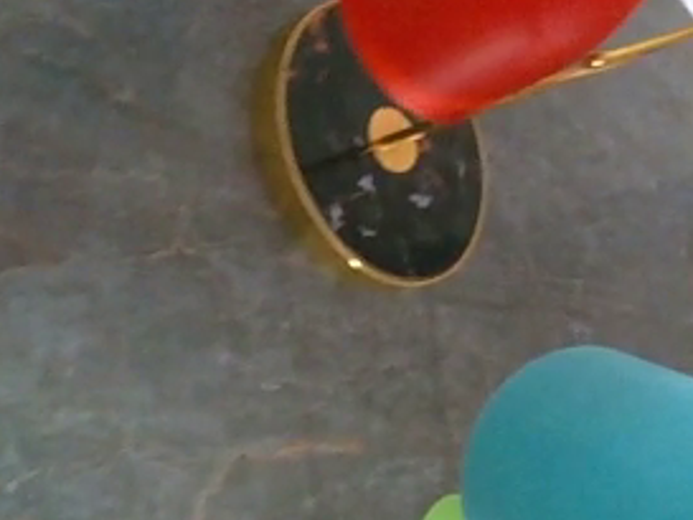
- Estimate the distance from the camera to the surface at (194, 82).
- 46.2 cm
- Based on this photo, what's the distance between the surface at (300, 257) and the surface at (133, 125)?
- 10.3 cm
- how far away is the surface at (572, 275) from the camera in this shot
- 65.9 cm
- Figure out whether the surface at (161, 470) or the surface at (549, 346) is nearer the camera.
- the surface at (161, 470)
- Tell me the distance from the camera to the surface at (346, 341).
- 49.9 cm
